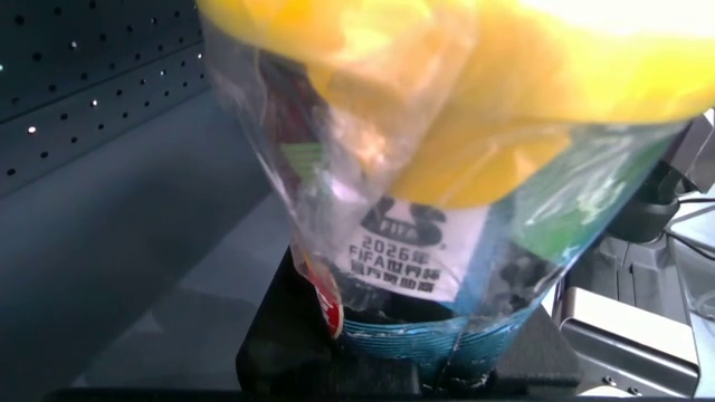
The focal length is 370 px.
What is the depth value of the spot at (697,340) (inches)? The camera sees the spot at (697,340) at a depth of 17.4 inches.
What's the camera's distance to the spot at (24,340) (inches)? The distance between the lens and the spot at (24,340) is 8.6 inches.
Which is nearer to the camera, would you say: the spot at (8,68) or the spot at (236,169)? Of the spot at (8,68) and the spot at (236,169), nearest the camera position is the spot at (8,68).
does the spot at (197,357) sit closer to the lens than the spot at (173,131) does yes
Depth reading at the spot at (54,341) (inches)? In camera coordinates, the spot at (54,341) has a depth of 8.7 inches.
